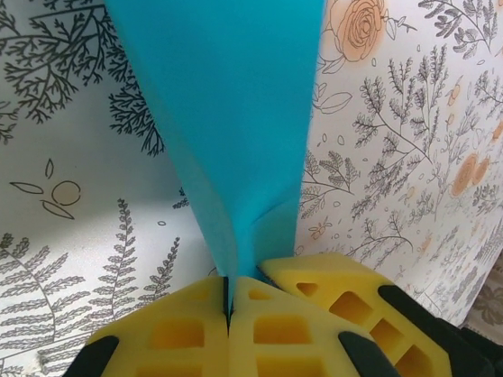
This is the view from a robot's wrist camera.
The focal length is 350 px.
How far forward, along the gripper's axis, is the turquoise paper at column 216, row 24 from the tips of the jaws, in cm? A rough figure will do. 3 centimeters
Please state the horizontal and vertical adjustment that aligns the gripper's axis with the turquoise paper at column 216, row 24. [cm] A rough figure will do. Left 0 centimeters; up 6 centimeters
